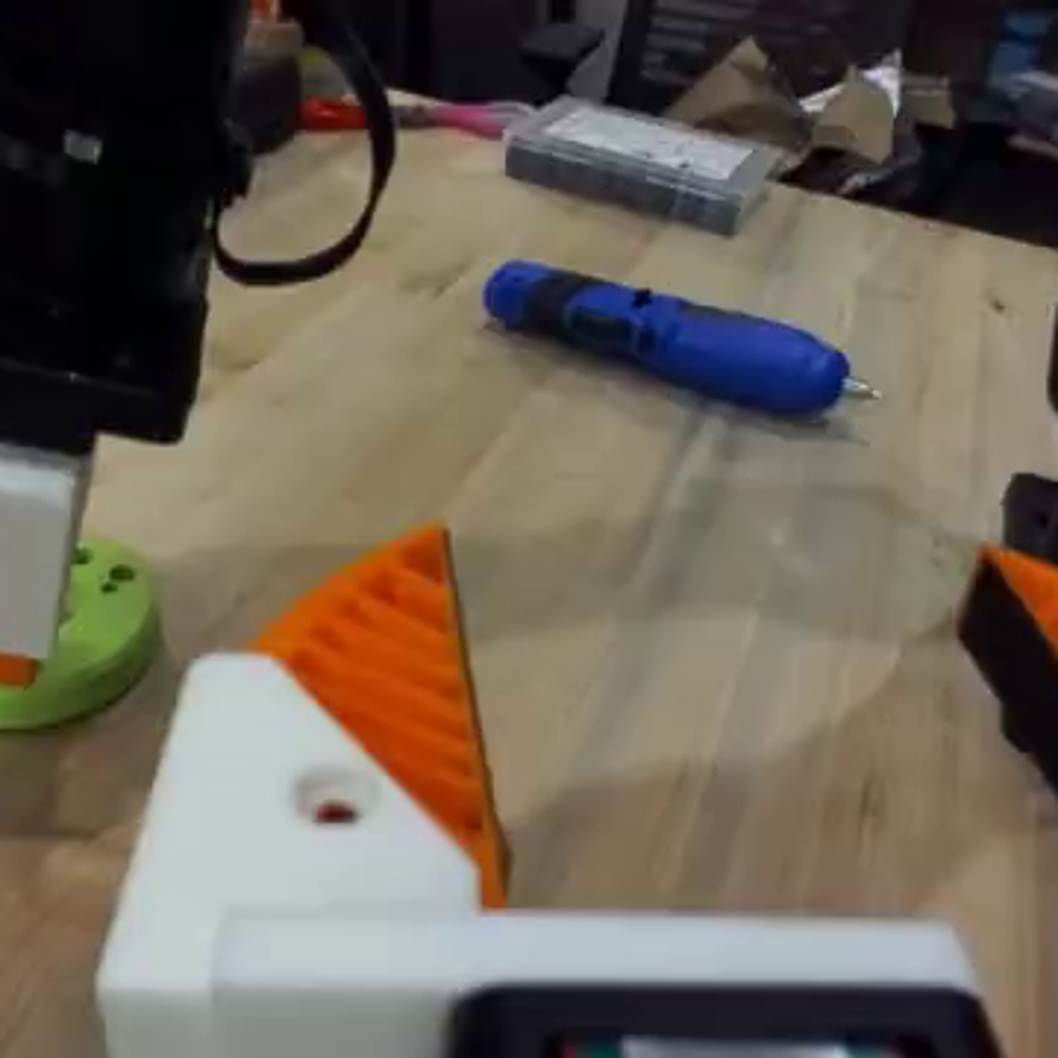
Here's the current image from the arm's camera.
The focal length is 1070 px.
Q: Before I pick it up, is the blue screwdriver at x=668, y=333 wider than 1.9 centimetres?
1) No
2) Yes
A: 2
